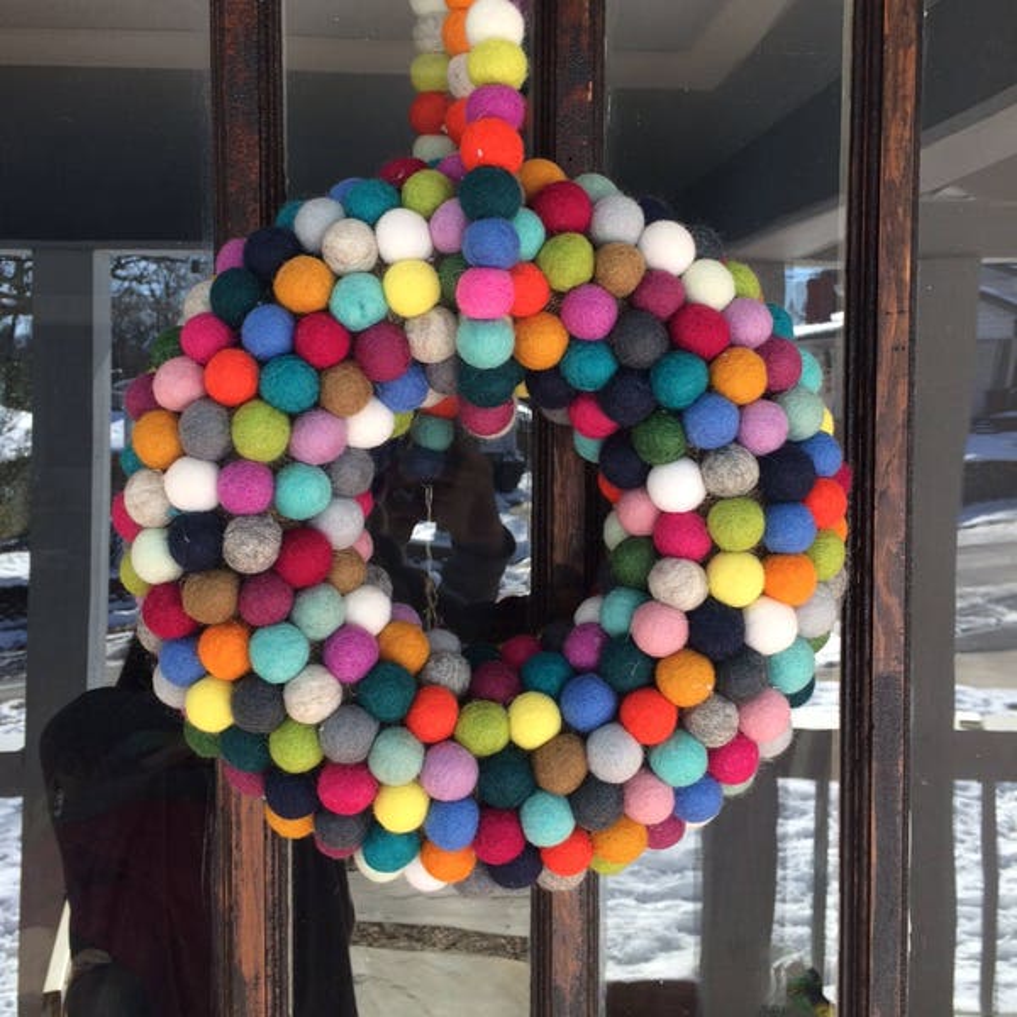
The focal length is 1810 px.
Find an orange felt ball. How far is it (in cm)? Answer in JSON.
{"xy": [156, 439], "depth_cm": 72.0}
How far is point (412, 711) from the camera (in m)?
0.74
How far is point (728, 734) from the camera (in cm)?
73.2
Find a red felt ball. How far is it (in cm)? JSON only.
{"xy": [563, 207], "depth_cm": 72.7}
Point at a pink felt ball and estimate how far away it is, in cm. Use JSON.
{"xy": [350, 653], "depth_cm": 72.7}
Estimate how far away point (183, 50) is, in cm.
85.2
